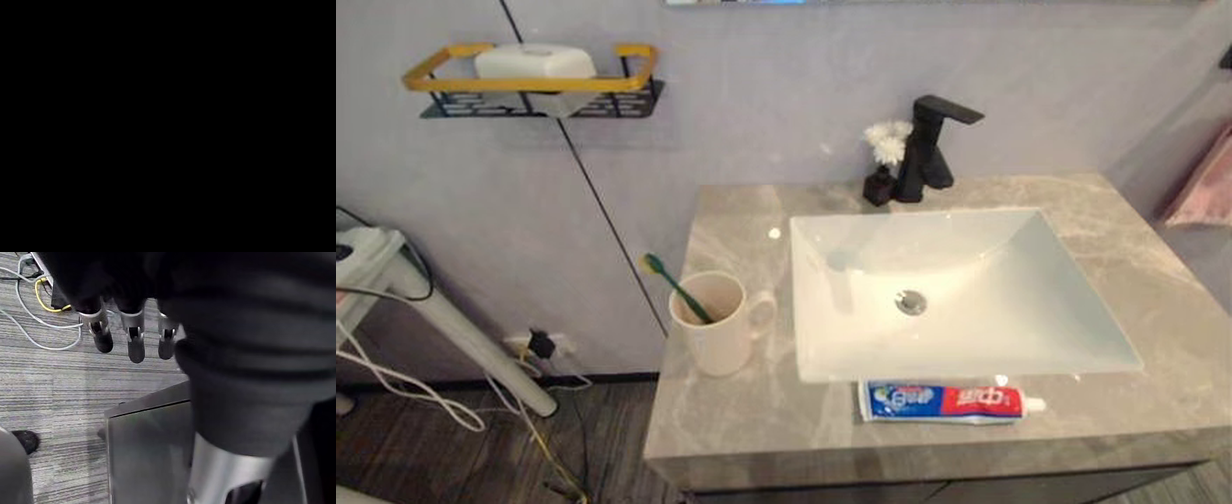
As the crow flies, the floor at (x=8, y=391) to the surface at (x=43, y=451) is 191 mm.
The depth of the surface at (x=193, y=355) is 65 mm.
In this photo, of the surface at (x=321, y=490) and the surface at (x=189, y=358), the more distant one is the surface at (x=321, y=490).
From where the picture was taken, the floor at (x=8, y=391) is about 523 mm away.
